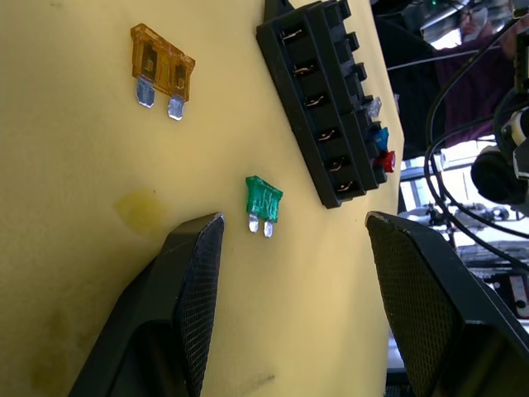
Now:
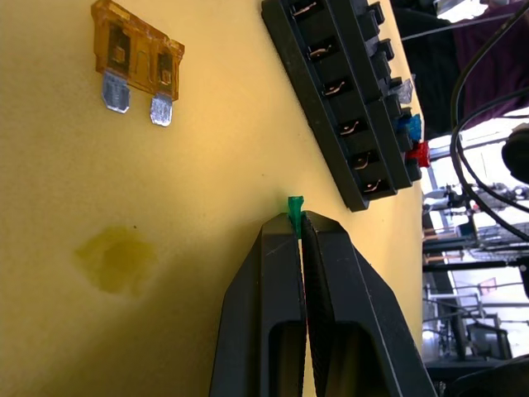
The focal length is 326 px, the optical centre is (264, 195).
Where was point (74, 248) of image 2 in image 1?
[114, 198]
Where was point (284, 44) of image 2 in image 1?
[274, 62]
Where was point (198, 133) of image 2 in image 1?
[202, 128]
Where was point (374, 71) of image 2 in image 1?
[347, 88]
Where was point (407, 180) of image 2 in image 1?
[373, 183]
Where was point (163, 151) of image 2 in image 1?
[176, 138]
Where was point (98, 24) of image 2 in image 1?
[136, 42]
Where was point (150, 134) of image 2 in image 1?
[167, 125]
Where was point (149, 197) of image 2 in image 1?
[165, 170]
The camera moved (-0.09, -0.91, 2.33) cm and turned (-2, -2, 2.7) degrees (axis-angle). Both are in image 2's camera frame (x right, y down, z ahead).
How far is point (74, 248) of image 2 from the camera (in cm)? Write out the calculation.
Match in image 1: (114, 198)
Lens distortion: small
Corrected for the turn = (114, 198) rotated by (2, 2, -2.7) degrees = (128, 193)
Shift in y = 193 - 248 = -55 px
Pixels from centre = 193 - 195 = -2 px
Depth = (focal length * move down - pixels from centre * move ahead) / shift = (326 * (-0.91) - (-2) * 2.33) / (-55) = (-296.66 - (-4.66)) / (-55) = -292 / (-55) = 5.3 cm
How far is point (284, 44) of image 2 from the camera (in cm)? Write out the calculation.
Match in image 1: (274, 62)
Lens distortion: small
Corrected for the turn = (274, 62) rotated by (2, 2, -2.7) degrees = (279, 48)
Shift in x = 279 - 284 = -5 px, too small to triangulate
Estimated depth: about 12.0 cm
